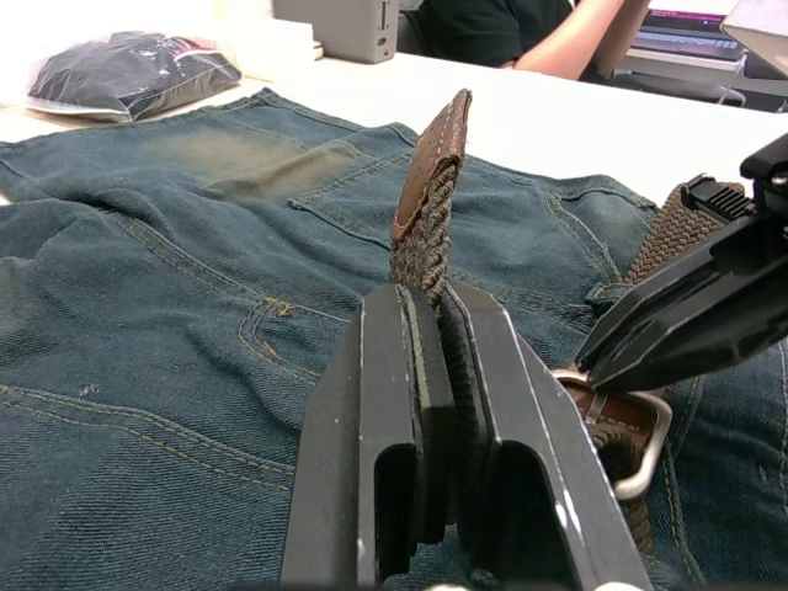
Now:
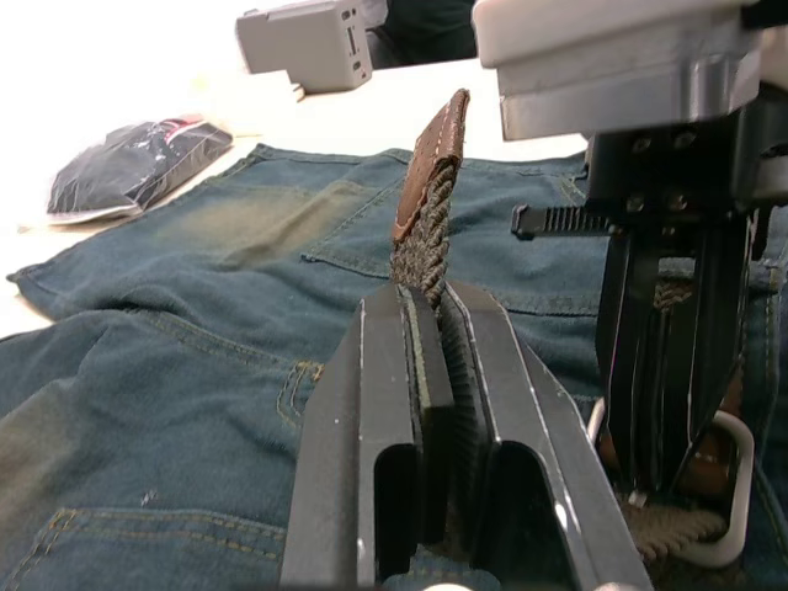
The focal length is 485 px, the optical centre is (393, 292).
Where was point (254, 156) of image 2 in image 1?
[257, 99]
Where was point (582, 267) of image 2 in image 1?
[556, 273]
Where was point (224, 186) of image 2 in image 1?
[221, 119]
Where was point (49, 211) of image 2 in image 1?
[31, 94]
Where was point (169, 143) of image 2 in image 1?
[176, 61]
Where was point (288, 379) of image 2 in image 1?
[254, 310]
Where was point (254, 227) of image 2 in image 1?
[245, 164]
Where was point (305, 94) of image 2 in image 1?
[324, 55]
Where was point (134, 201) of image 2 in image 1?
[127, 108]
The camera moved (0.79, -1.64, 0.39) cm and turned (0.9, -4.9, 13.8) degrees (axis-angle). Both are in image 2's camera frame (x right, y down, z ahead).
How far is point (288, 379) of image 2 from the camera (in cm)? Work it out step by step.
Same point in image 1: (254, 310)
Lens distortion: small
With the camera's turn undone = (254, 310) rotated by (-0.9, 4.9, -13.8) degrees = (306, 344)
Disparity in y = 344 - 379 = -35 px
Pixels from centre = 344 - 292 = 52 px
Depth = (focal length * move down - pixels from centre * move ahead) / disparity = (485 * (-1.64) - 52 * 0.39) / (-35) = (-795.4 - 20.28) / (-35) = -815.68 / (-35) = 23.3 cm
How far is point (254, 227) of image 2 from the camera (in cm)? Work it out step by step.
Same point in image 1: (245, 164)
Lens distortion: small
With the camera's turn undone = (245, 164) rotated by (-0.9, 4.9, -13.8) degrees = (265, 208)
Disparity in y = 208 - 227 = -19 px
Pixels from centre = 208 - 292 = -84 px
Depth = (focal length * move down - pixels from centre * move ahead) / disparity = (485 * (-1.64) - (-84) * 0.39) / (-19) = (-795.4 - (-32.76)) / (-19) = -762.64 / (-19) = 40.1 cm
